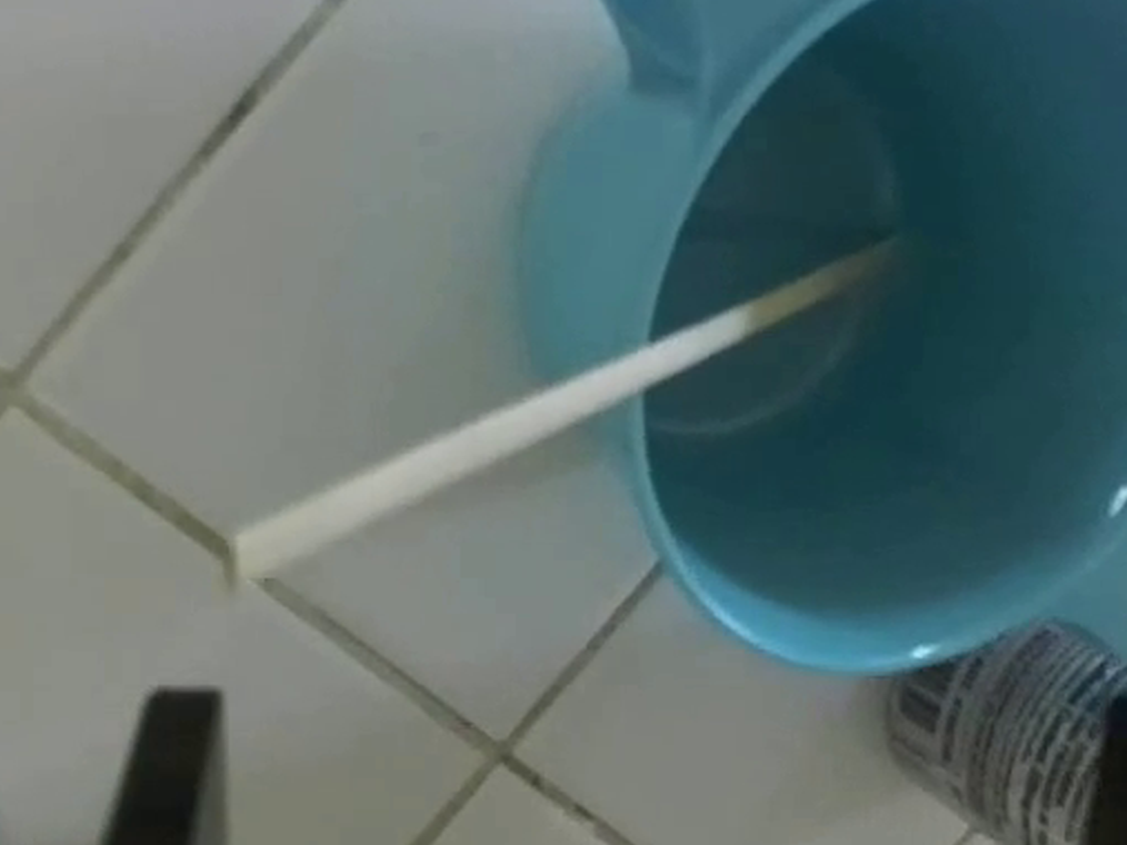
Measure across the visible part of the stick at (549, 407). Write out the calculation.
Actual span ≈ 12.3 cm
Edge pixels: (229, 565), (891, 240)
Span in pixels = √((891 − 229)² + (565 − 240)²) = 737 px
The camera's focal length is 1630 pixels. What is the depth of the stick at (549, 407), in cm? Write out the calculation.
Depth = focal length × actual span / span in pixels = 1630 × 12.3 / 737 = 27.2 cm
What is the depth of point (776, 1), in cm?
19.4
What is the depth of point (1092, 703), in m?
0.272
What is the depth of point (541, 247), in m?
0.258
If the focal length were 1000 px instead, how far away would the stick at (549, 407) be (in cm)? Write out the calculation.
Depth = focal length × actual span / span in pixels = 1000 × 12.3 / 737 = 16.7 cm
